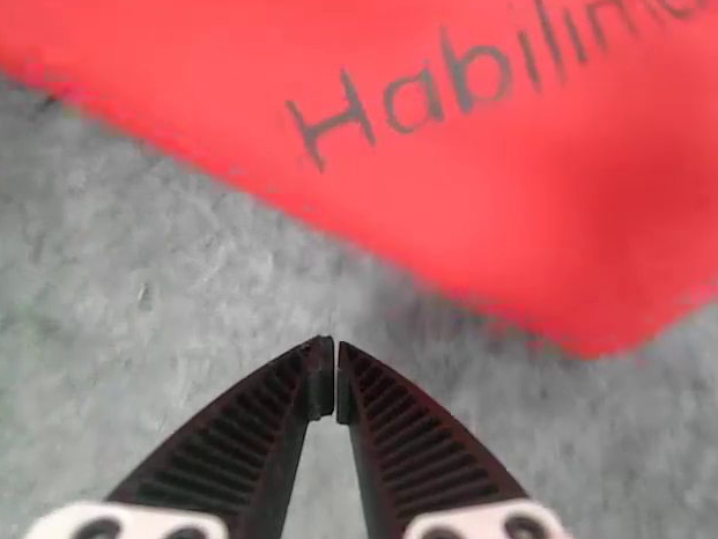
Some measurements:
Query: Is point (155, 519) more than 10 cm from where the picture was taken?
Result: No.
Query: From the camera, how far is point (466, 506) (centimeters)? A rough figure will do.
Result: 8
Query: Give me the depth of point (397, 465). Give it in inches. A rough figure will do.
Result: 4
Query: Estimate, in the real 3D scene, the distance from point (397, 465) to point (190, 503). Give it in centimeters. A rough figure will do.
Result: 3
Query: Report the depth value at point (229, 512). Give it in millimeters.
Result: 77
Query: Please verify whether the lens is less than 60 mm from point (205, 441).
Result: No.
